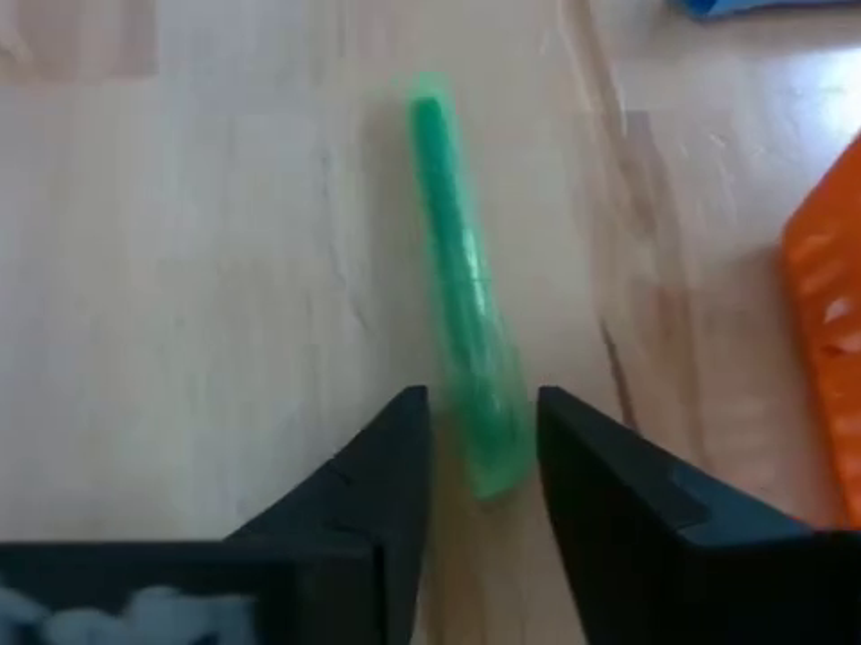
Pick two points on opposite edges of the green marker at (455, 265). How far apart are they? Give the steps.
Actual span ≈ 8.5 cm
Opposite edges: (414, 96), (509, 488)
Apparent span = √((509 - 414)² + (488 - 96)²) = 403 px
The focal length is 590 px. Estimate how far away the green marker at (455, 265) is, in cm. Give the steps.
Distance from the camera = focal length · actual span / apparent span = 590 · 8.5 / 403 = 12.4 cm
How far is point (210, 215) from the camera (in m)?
0.118
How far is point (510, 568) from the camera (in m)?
0.106
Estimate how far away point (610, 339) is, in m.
0.120
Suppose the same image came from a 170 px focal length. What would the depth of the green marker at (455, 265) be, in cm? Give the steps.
Distance from the camera = focal length · actual span / apparent span = 170 · 8.5 / 403 = 3.6 cm
